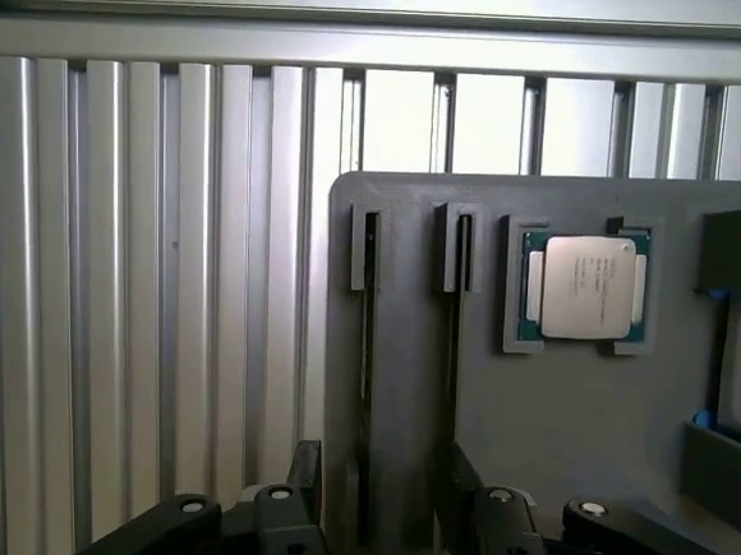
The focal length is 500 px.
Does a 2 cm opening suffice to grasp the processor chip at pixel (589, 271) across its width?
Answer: No.
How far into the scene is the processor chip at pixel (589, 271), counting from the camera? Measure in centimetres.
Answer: 20.4 cm.
